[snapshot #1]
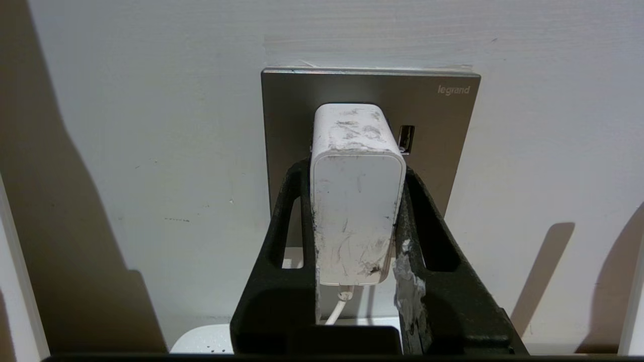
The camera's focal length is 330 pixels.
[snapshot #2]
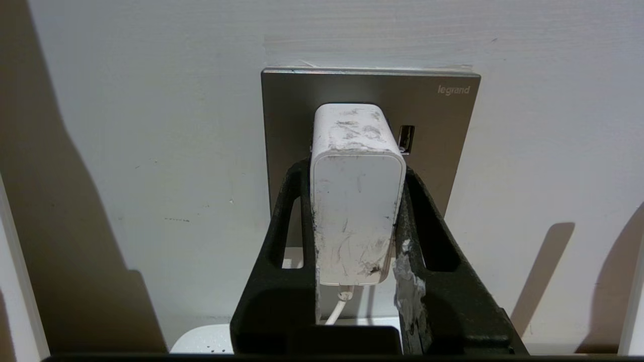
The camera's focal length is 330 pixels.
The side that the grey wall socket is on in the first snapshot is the right.
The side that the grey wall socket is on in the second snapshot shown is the right.
